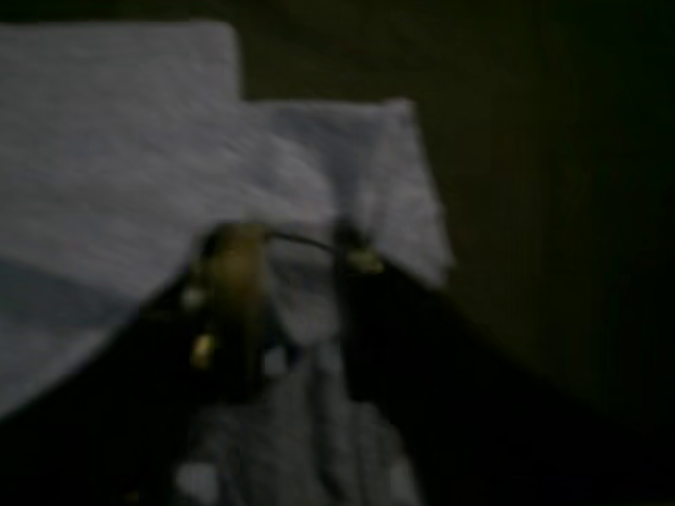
What is the distance between the camera and the spot at (x=578, y=249) (mm)? No need to be exact. Spell it out. Two hundred twenty-six millimetres.
Is the spot at (x=596, y=257) less than 120 millimetres away from where the picture was taken? True or false? False.
Checking: how far is the spot at (x=446, y=16) from my camera right now (mm)? No need to be exact. Spell it out. Two hundred forty-four millimetres.
